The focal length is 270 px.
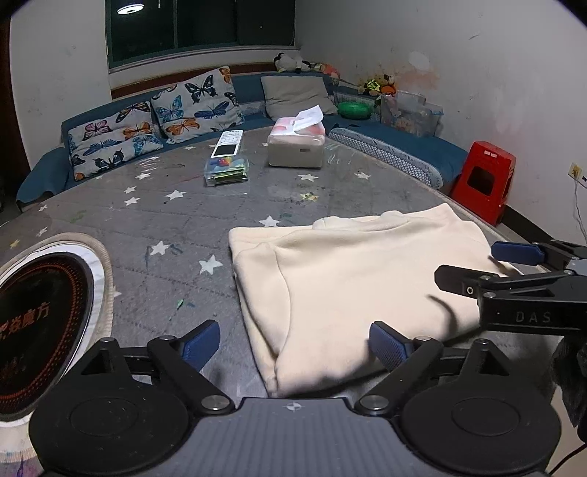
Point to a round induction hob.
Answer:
(40,323)

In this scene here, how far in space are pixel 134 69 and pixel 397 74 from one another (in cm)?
221.4

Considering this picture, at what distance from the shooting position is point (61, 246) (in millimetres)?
264

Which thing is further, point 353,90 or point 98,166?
point 353,90

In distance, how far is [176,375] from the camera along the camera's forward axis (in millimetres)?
70

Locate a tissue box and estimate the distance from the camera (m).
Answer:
(296, 145), 0.385 m

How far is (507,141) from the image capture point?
1263 mm

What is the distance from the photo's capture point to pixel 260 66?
202.3 centimetres

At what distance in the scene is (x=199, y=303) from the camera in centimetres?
21.1

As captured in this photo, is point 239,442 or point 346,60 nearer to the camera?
point 239,442

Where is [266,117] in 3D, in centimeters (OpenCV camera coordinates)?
(-23.3, -111.5, 196.0)

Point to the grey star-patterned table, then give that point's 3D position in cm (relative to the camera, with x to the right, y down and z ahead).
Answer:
[154, 220], at (-17.2, -4.4, 30.0)

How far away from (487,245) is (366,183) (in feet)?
0.647

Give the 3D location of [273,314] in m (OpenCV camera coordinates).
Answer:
(-0.015, 0.038, 0.178)

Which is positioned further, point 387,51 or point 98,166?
point 387,51

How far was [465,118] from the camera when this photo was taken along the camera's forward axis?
1466mm

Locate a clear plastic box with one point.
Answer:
(226,170)

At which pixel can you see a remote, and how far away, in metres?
[228,143], 0.465 metres

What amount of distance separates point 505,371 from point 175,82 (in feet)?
7.956

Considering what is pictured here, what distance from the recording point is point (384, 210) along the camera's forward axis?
1.064 feet

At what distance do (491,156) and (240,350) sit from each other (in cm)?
167.6

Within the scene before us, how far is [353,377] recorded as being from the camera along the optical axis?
15.3 cm

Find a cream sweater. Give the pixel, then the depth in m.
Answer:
(352, 290), 0.197 m
